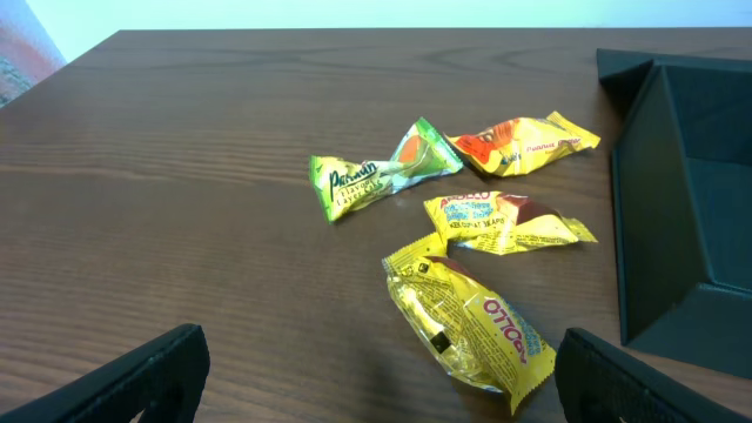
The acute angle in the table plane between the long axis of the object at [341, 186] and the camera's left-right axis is 26°.
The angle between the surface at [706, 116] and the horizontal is 88°.
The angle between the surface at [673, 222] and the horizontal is 89°.
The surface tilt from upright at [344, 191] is 46°.
